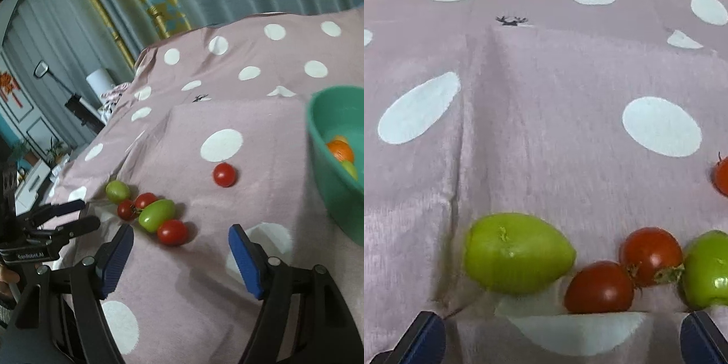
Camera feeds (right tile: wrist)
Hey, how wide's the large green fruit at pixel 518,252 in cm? Around 5.0 cm, I'd say.
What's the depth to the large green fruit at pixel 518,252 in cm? That's 15.2 cm.
